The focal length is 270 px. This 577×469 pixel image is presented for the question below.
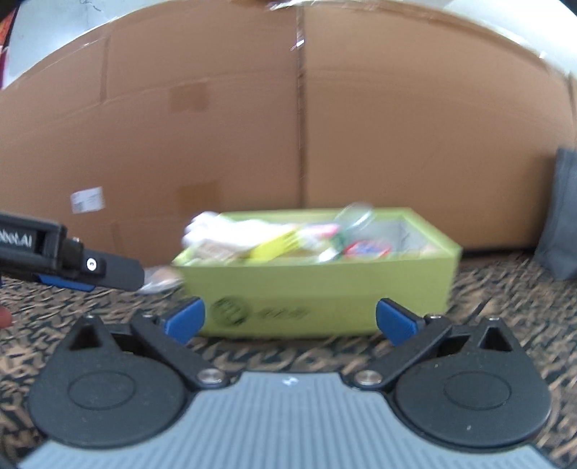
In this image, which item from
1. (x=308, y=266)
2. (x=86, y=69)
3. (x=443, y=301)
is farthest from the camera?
(x=86, y=69)

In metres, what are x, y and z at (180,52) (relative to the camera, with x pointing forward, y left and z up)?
(0.319, 0.168, 0.280)

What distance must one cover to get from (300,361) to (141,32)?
20.37 inches

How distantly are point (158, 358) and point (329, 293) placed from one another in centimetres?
17.9

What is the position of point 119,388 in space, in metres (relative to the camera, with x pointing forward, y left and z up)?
(0.043, 0.037, -0.034)

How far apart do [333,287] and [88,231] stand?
43.9cm

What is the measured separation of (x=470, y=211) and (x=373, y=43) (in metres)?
0.330

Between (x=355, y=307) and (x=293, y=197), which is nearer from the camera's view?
(x=355, y=307)

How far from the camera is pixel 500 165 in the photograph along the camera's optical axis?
37.8 cm

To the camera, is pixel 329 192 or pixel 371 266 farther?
pixel 329 192

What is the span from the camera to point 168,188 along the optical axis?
38.4 cm

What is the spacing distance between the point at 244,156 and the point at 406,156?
24.7 centimetres

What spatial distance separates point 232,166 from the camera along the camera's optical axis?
38.1 centimetres

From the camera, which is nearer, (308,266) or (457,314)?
(308,266)

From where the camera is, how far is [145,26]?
29.6cm

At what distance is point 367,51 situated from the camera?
0.327 m

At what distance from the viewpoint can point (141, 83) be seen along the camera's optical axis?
1.077 ft

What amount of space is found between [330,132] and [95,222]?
0.423 metres

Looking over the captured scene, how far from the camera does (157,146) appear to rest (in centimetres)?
36.3

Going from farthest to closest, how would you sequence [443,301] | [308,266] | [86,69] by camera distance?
[86,69], [443,301], [308,266]

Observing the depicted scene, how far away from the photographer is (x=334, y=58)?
33.1 cm

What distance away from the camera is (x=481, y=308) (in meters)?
0.251

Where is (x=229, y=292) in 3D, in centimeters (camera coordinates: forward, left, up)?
(22.1, 5.1, -4.8)
